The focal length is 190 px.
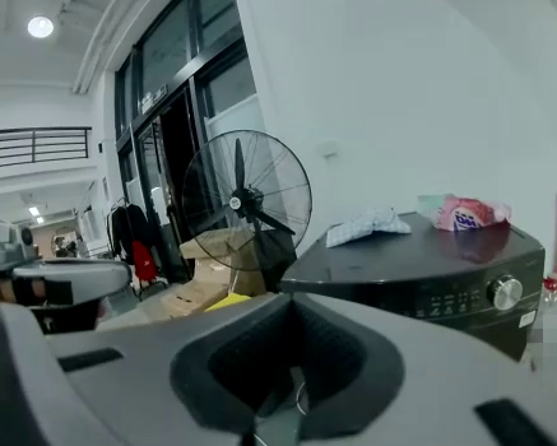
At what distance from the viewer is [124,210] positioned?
8.020 feet

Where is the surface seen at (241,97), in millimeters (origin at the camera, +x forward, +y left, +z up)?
(1646, 381, 1227)

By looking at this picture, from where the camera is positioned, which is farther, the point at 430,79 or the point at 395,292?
the point at 430,79

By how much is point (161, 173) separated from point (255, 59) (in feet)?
6.461

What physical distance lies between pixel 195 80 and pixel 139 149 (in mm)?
1692

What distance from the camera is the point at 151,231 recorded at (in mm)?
2705

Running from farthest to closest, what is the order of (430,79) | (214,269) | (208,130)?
(208,130) > (214,269) > (430,79)

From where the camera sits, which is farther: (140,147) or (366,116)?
(140,147)

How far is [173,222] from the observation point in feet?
7.895

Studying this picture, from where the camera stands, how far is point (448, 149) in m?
0.732

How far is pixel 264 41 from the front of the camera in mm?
1015

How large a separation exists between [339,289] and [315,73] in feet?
3.884

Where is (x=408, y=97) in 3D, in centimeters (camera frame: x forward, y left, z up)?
(75.3, -68.3, 64.5)

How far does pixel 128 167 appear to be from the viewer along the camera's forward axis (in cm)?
314.6

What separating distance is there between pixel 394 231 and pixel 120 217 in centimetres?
324.6

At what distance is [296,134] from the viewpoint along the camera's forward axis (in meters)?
1.116

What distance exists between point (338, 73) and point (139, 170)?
3124 mm

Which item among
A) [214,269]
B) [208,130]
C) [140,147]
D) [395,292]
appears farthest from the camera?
[140,147]

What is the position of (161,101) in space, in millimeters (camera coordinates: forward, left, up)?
(2019, 1573, 1547)

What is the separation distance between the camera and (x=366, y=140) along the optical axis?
0.931m

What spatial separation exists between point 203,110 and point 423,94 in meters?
2.019

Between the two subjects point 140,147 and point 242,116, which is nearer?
point 242,116

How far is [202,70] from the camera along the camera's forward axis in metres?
1.651
